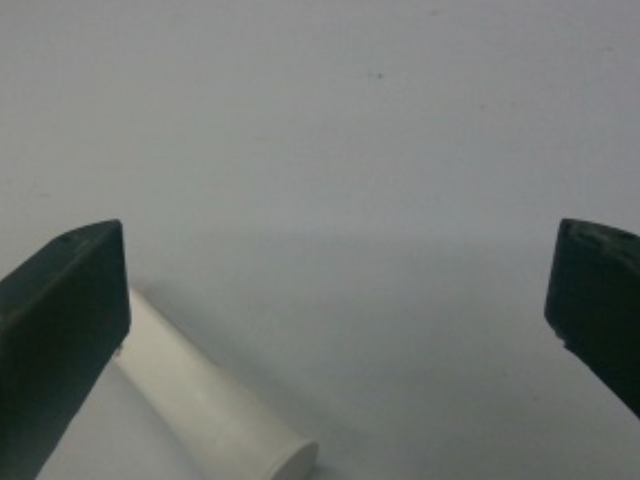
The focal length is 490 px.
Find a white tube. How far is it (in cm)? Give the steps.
Position in the image: (210, 407)
Opposite edges: (175, 434), (227, 373)
Apparent span = √((227 − 175)² + (434 − 373)²) = 80 px
True span ≈ 2.2 cm
Distance from the camera = focal length × true span ÷ apparent span = 490 × 2.2 ÷ 80 = 13.5 cm
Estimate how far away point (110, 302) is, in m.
0.089
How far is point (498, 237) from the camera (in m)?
0.166
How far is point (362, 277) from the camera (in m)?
0.168
